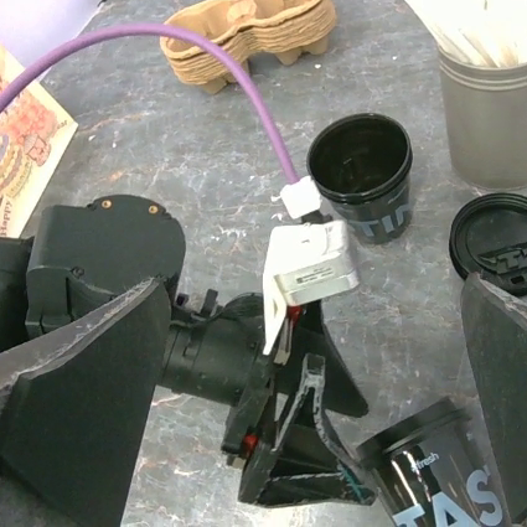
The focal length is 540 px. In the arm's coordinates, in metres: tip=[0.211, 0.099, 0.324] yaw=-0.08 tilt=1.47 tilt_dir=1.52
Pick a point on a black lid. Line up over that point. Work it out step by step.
Black lid: pixel (408, 433)
Spot straight below the gripper: (418, 451)
Error right in the image ~ -0.006 m
Error up in the image ~ 0.012 m
Image right, in the arm's axes = (cos(yaw), sin(yaw)) = (cos(-0.08), sin(-0.08)) = (0.997, -0.080)
Image up, in the arm's axes = (-sin(yaw), cos(yaw)) = (0.080, 0.997)
Move = error right * image right + error up * image up = -0.006 * (0.997, -0.080) + 0.012 * (0.080, 0.997) = (-0.005, 0.012) m
New position = tip + move = (0.211, 0.099) + (-0.005, 0.012) = (0.206, 0.111) m
Length of the move = sqrt((-0.005)**2 + 0.012**2) = 0.013 m
Lined up already (within 0.02 m)? 0.013 < 0.02, so yes
